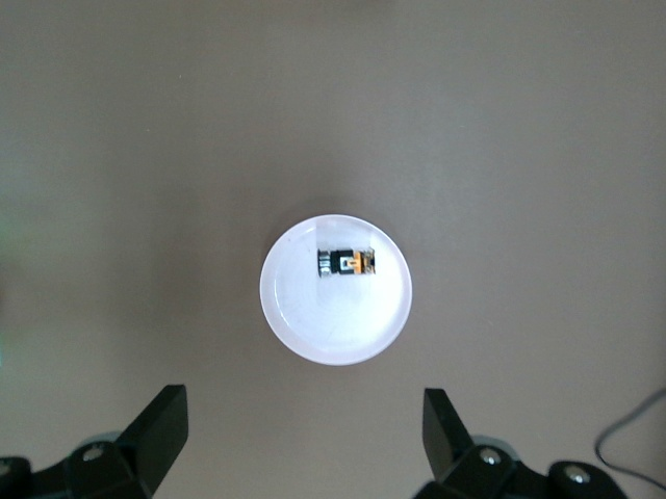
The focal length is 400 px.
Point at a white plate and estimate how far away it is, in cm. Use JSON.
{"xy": [336, 319], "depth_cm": 50.7}
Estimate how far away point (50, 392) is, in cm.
55.6
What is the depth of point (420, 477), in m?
0.524
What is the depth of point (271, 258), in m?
0.497
